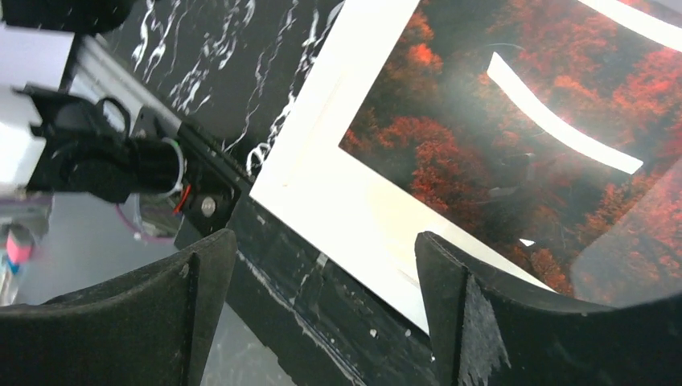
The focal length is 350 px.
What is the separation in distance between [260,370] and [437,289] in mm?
287

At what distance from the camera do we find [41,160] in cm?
26.2

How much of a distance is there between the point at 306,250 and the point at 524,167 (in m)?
0.19

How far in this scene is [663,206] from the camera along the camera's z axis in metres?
0.19

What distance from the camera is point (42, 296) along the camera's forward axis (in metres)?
0.59

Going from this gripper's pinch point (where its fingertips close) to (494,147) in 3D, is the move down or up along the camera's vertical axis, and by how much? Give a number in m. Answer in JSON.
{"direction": "up", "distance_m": 0.051}

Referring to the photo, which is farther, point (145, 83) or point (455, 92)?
point (145, 83)

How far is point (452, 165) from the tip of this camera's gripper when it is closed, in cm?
13.4

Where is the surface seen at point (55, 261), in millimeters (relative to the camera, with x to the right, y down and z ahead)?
(-471, 107, 568)

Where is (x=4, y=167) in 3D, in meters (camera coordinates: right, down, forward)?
(-0.243, -0.021, 0.249)

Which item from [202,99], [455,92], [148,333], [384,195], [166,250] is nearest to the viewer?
[148,333]

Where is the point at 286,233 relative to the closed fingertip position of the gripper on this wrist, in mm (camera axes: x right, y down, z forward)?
(-44, 17, 179)

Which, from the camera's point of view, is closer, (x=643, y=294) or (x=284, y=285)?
(x=643, y=294)

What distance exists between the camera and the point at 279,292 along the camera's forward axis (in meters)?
0.33

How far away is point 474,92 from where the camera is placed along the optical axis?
0.24 m

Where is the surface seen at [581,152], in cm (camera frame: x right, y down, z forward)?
(14.5, -2.7, 21.0)

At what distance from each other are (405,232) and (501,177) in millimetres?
76

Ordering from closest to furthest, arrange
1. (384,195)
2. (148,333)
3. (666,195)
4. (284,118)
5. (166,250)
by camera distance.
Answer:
(148,333) → (666,195) → (384,195) → (284,118) → (166,250)

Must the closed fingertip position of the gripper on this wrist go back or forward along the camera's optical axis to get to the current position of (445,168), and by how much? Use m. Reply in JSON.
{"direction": "forward", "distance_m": 0.097}

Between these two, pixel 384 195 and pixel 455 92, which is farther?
pixel 384 195

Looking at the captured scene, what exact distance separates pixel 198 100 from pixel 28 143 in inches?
6.68

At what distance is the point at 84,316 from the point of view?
2.41 inches

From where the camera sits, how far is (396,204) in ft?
0.86

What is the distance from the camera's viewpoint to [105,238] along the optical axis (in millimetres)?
489

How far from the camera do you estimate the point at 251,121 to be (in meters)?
0.35

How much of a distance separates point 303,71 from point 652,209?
0.889 feet

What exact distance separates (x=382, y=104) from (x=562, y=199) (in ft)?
0.45
